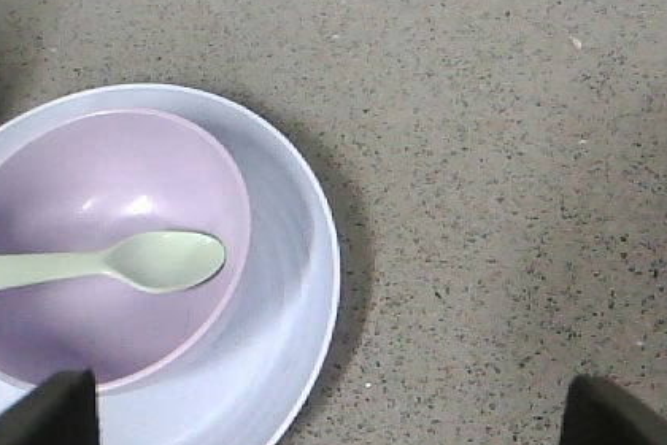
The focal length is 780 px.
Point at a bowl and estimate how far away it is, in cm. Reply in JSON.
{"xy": [111, 175], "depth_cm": 40.2}
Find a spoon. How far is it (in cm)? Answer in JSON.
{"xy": [172, 259], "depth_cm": 37.7}
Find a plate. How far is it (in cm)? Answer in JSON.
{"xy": [183, 434], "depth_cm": 34.6}
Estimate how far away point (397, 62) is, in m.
0.434
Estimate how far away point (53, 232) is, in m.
0.392
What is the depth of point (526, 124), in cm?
40.4
